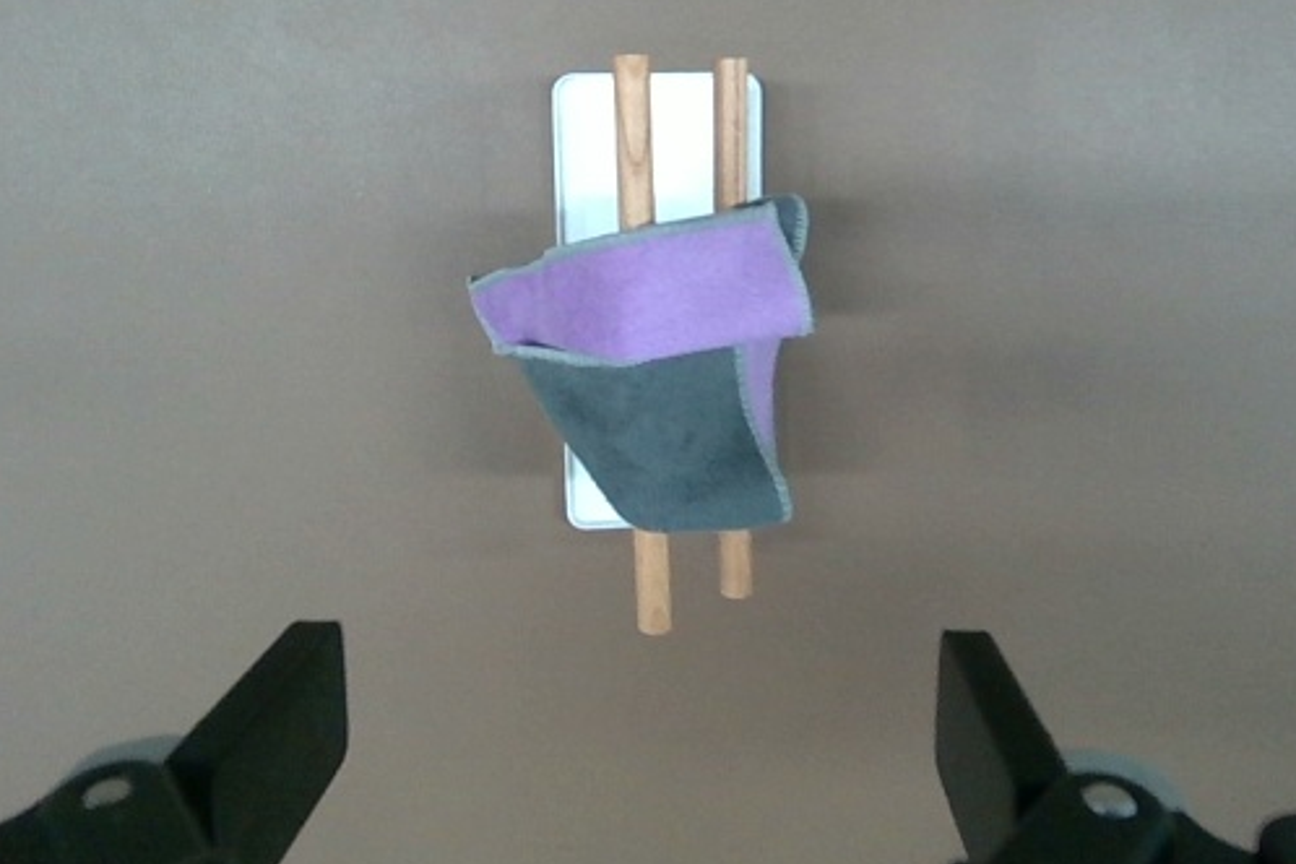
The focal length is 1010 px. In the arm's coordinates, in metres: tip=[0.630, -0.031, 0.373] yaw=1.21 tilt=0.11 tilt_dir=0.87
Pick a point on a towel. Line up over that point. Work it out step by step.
Towel: at (649, 378)
Where the gripper would land: (619, 388)
Error right in the image ≈ 0.012 m
Error up in the image ≈ 0.005 m
Image right, in the arm's axes = (cos(yaw), sin(yaw)) = (cos(1.21), sin(1.21)) = (0.353, 0.936)
Image up, in the arm's axes = (-sin(yaw), cos(yaw)) = (-0.936, 0.353)
Move = error right × image right + error up × image up = 0.012 × (0.353, 0.936) + 0.005 × (-0.936, 0.353) = (0.000, 0.013) m
Target = tip + move = (0.630, -0.031) + (0.000, 0.013) = (0.630, -0.018) m
Distance to move = √(0.000² + 0.013²) = 0.013 m
Already lined up (within 0.02 m)? 0.013 < 0.02, so yes
